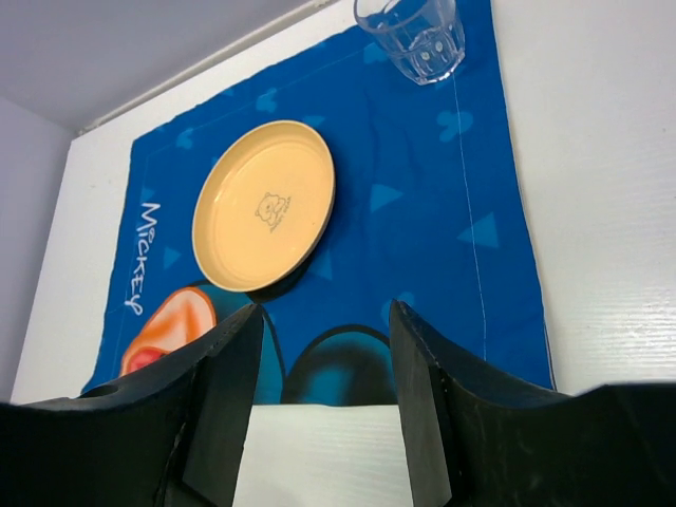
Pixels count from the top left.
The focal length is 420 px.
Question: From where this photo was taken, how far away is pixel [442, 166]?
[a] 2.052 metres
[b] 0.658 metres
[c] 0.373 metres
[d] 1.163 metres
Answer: c

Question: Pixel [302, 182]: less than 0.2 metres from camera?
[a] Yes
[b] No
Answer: b

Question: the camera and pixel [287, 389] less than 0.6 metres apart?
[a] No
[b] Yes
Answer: b

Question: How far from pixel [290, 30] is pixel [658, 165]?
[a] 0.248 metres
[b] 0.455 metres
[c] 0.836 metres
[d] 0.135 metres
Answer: b

